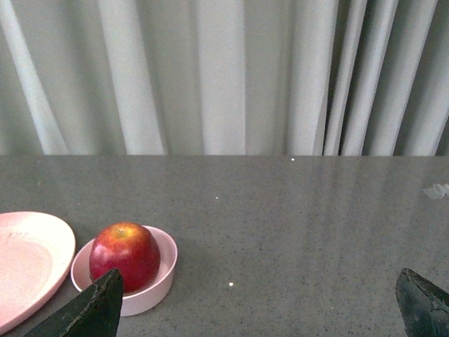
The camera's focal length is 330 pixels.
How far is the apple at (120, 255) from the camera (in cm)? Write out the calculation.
True span ≈ 7.8 cm
Endpoints: (92, 245), (158, 268)
Apparent span = √((158 − 92)² + (268 − 245)²) = 70 px
Depth = focal length × true span / apparent span = 330 × 7.8 / 70 = 36.8 cm
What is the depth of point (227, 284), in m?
0.409
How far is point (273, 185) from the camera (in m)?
0.616
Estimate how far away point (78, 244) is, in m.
0.475
